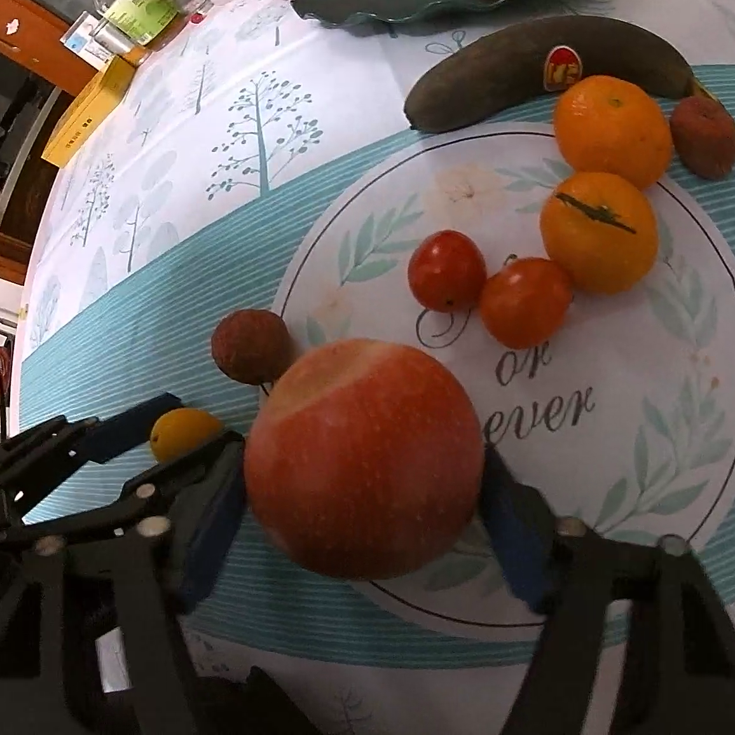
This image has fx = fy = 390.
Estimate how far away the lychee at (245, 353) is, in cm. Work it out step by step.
Actual size ~ 3.2 cm
Opposite edges: (226, 376), (279, 316)
Size in the image = sqrt((279 - 226)**2 + (376 - 316)**2) = 80 px
Depth = focal length * actual size / size in the image = 390 * 3.2 / 80 = 15.6 cm
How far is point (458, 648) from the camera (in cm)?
10.8
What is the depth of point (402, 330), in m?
0.144
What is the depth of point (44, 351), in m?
0.302
